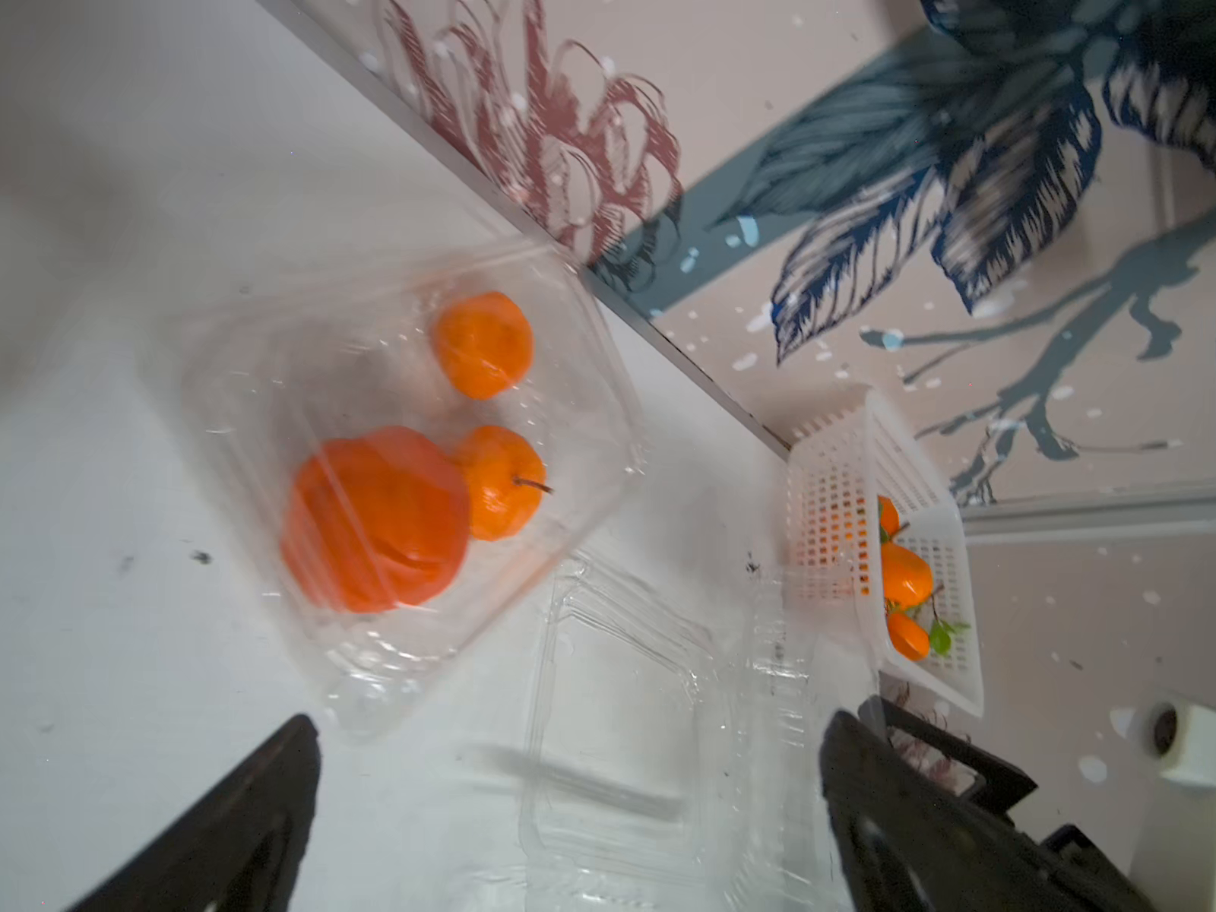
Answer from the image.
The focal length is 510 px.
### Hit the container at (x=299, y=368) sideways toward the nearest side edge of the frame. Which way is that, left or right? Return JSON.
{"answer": "left"}

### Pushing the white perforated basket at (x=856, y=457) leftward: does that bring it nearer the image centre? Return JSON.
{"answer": "yes"}

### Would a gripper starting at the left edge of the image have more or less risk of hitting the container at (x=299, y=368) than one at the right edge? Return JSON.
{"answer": "more"}

